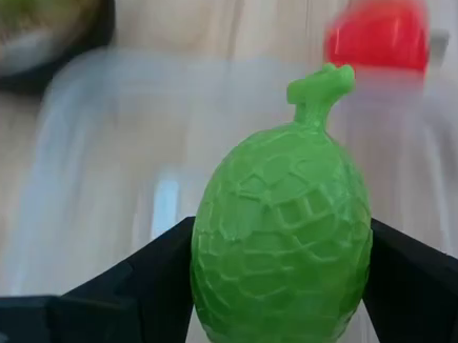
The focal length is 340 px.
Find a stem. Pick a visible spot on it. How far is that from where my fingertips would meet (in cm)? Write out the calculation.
Where the fingertips would meet: at (273, 230), depth ≈ 11.0 cm
Stem: at (314, 99), depth ≈ 8.5 cm
Forward = object depth - fingertip depth = 8.5 - 11.0 = -2.5 cm
Right of the fingertips ≈ 0.8 cm
Down from the fingertips ≈ -3.7 cm
Straight-line distance = √(forward² + right² + down²) = √((-2.5)² + 0.8² + (-3.7)²) = 4.5 cm
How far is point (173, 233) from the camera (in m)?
0.092
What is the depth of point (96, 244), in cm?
17.9
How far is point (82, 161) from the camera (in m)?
0.195
